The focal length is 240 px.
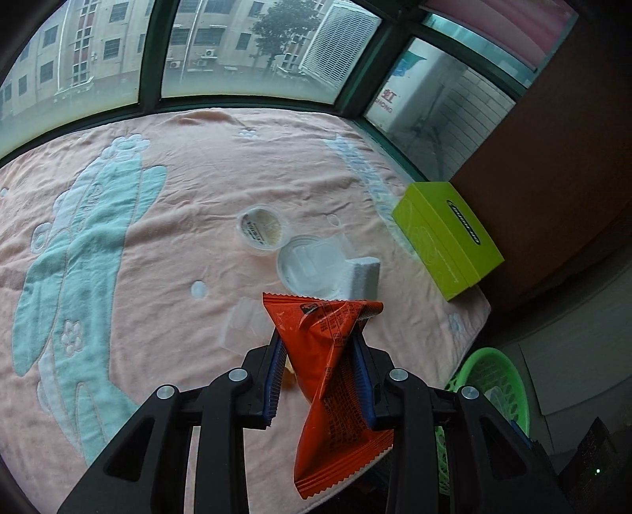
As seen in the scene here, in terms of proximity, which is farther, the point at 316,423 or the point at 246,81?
the point at 246,81

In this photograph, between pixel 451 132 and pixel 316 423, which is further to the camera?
pixel 451 132

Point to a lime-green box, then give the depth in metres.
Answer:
[446, 233], 0.360 metres

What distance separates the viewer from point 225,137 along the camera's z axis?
1.336 ft

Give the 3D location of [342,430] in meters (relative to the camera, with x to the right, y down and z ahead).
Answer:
(0.011, 0.066, 0.083)

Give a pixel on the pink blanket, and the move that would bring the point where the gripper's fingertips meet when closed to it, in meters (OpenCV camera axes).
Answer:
[177, 222], offset (-0.176, -0.095, 0.142)

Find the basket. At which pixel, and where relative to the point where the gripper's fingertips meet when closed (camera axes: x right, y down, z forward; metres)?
(493, 380), offset (0.339, 0.175, 0.203)

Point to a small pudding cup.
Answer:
[262, 229]

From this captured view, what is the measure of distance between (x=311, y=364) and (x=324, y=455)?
40 millimetres

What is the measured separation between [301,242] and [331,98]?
65.7cm

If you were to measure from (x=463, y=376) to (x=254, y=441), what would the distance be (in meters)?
0.262

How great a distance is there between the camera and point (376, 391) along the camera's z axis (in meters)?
0.072

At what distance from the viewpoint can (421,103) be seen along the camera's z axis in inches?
30.44

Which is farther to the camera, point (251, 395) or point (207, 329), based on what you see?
point (207, 329)

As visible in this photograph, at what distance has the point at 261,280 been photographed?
281 millimetres

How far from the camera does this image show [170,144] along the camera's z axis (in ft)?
1.129

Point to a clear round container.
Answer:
(308, 265)

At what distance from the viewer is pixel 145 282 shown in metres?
0.221

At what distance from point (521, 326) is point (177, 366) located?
928 mm

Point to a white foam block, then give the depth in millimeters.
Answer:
[363, 279], 269 millimeters

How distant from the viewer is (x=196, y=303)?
0.237 meters

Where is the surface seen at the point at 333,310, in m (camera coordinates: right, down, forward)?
(0.008, 0.018, 0.106)

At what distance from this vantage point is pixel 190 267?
254 mm
